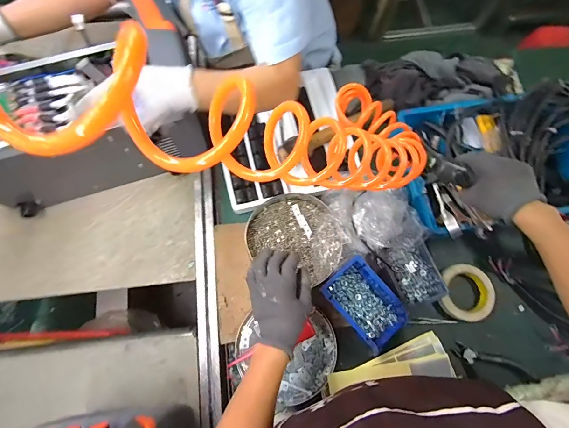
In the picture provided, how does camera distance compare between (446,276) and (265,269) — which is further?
(446,276)

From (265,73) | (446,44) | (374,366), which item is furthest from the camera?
(446,44)

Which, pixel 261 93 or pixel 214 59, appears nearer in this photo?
pixel 261 93

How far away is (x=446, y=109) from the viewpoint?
70.3 cm

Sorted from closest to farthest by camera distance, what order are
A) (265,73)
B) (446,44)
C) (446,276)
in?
(265,73) → (446,276) → (446,44)

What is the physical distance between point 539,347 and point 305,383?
1.576 feet

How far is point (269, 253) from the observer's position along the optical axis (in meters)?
0.517

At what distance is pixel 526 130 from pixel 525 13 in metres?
1.822

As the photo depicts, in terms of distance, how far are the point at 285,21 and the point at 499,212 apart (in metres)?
0.457

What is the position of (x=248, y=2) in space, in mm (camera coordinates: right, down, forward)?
(-60, -350, 533)

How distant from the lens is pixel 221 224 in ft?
2.262

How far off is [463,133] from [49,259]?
3.130ft

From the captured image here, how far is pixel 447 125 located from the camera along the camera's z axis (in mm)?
716

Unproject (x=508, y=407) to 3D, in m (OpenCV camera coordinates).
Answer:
(0.174, 0.150, 0.251)

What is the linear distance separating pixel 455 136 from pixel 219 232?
0.562 metres

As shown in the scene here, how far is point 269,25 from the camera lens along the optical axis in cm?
54.6

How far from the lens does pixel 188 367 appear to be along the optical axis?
62.9 centimetres

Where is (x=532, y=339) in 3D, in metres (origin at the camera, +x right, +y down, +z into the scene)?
(0.507, 0.256, 0.659)

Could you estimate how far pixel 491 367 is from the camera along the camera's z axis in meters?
0.630

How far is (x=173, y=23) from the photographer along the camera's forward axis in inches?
25.15

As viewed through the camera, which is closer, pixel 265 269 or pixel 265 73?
pixel 265 269

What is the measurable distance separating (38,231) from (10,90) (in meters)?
0.290

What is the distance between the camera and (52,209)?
2.319 ft
